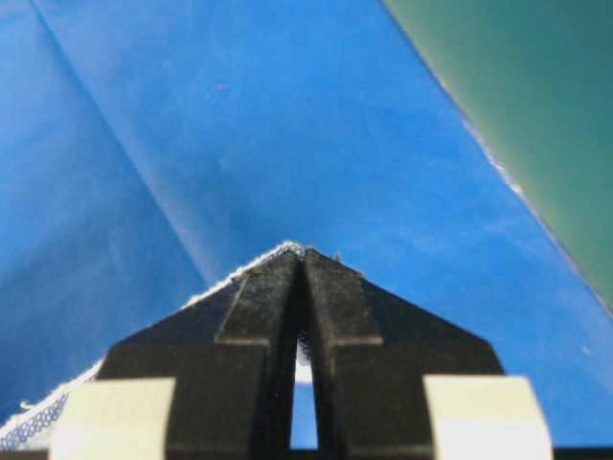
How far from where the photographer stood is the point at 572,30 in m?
0.374

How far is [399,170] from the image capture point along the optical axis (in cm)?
33.8

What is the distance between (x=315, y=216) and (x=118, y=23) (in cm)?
15.6

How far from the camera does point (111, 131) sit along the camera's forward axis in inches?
13.02

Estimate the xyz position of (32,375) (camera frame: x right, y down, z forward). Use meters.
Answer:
(-0.129, 0.065, 0.296)

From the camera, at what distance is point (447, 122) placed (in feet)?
1.144

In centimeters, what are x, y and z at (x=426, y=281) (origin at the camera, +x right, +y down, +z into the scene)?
(6.4, 2.2, 32.2)

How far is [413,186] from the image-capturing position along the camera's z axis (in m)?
0.336

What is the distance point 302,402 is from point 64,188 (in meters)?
0.163

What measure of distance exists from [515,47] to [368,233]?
5.88 inches

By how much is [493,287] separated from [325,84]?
0.143m

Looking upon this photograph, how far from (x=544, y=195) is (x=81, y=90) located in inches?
10.19

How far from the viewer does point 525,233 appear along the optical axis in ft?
1.099

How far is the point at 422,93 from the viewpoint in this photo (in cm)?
35.2

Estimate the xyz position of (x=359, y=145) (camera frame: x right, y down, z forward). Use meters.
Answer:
(0.031, -0.051, 0.339)

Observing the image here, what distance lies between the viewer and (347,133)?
1.117 feet

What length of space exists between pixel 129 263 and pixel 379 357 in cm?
25.0

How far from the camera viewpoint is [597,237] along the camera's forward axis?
33.9 centimetres
